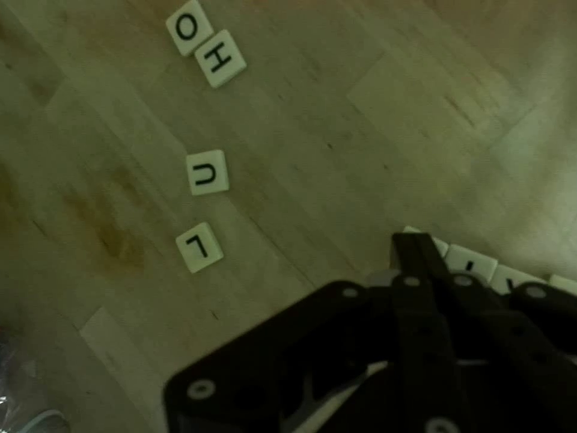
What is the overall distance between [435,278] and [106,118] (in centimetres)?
18.1

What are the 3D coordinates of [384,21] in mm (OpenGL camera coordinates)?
(38, 78, -174)

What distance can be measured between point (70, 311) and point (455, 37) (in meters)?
0.23

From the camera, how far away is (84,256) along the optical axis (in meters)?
0.24

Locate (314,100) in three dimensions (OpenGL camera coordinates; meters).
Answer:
(0.011, 0.049, -0.187)

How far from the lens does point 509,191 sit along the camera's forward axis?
160 millimetres

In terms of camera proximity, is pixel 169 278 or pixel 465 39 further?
pixel 169 278

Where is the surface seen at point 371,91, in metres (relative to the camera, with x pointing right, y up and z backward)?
(0.034, 0.051, -0.178)

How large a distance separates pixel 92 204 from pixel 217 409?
18.2 centimetres

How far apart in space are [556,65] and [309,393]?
0.14 meters

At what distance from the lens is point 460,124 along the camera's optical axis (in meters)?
0.17

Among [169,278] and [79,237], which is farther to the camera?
[79,237]

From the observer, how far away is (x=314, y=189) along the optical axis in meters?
0.19

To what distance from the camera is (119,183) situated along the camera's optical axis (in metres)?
0.23

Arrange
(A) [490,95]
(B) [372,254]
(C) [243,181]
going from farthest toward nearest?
(C) [243,181] > (B) [372,254] > (A) [490,95]

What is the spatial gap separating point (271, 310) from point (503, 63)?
140 millimetres

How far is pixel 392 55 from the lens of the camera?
0.17 metres

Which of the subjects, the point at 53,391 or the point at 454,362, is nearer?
the point at 454,362

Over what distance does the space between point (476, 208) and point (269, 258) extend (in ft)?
0.30

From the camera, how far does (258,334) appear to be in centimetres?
10.3

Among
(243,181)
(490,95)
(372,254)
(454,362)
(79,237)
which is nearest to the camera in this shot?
(454,362)

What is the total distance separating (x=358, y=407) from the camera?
8.3 cm

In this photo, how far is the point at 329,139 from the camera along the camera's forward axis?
0.19 meters
